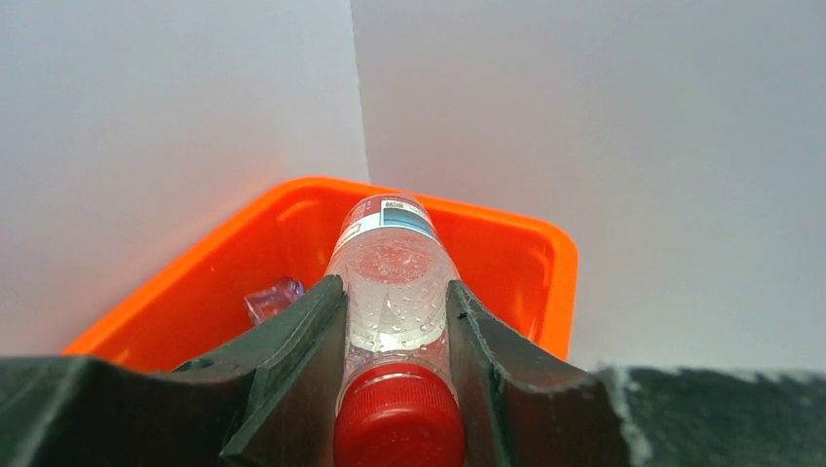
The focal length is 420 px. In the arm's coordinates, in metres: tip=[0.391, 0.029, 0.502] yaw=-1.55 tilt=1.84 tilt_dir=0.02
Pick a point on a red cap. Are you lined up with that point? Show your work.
Red cap: at (399, 430)
Spot straight below the gripper: (396, 286)
Error right in the image ~ 0.003 m
Error up in the image ~ -0.062 m
Image right, in the arm's axes = (cos(yaw), sin(yaw)) = (cos(-1.55), sin(-1.55)) = (0.021, -1.000)
Image up, in the arm's axes = (-sin(yaw), cos(yaw)) = (1.000, 0.021)
Move = error right * image right + error up * image up = 0.003 * (0.021, -1.000) + (-0.062) * (1.000, 0.021) = (-0.062, -0.004) m
Target = tip + move = (0.391, 0.029) + (-0.062, -0.004) = (0.329, 0.025) m
Length of the move = sqrt((-0.062)**2 + (-0.004)**2) = 0.062 m
Lined up (within 0.02 m)? 0.062 >= 0.02, so no
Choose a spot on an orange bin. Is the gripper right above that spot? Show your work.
Orange bin: at (181, 315)
Spot straight below the gripper: (396, 286)
Error right in the image ~ -0.177 m
Error up in the image ~ 0.123 m, after correcting for the viewing angle (in raw pixels, the point is below the landing spot)
Image right, in the arm's axes = (cos(yaw), sin(yaw)) = (cos(-1.55), sin(-1.55)) = (0.021, -1.000)
Image up, in the arm's axes = (-sin(yaw), cos(yaw)) = (1.000, 0.021)
Move = error right * image right + error up * image up = -0.177 * (0.021, -1.000) + 0.123 * (1.000, 0.021) = (0.119, 0.180) m
Target = tip + move = (0.391, 0.029) + (0.119, 0.180) = (0.510, 0.209) m
Length of the move = sqrt(0.119**2 + 0.180**2) = 0.216 m
Lined up (within 0.02 m)? 0.216 >= 0.02, so no
